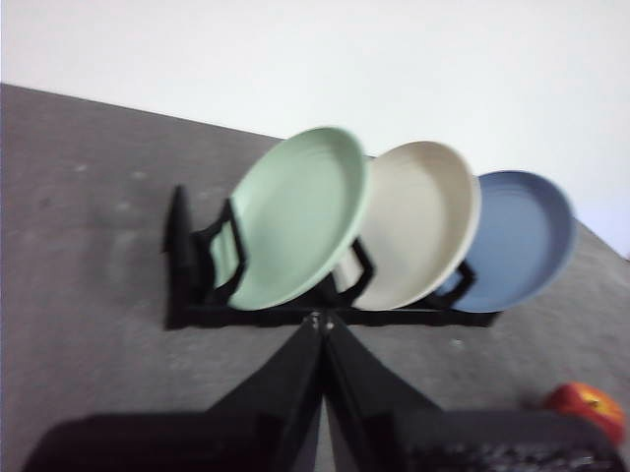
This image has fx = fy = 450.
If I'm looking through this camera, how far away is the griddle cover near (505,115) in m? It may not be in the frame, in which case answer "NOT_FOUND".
NOT_FOUND

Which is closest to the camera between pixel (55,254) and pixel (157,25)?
Pixel (55,254).

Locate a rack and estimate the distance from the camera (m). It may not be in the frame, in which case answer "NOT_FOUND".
(183,265), 0.366 metres

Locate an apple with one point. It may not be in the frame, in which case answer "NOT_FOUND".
(589,408)

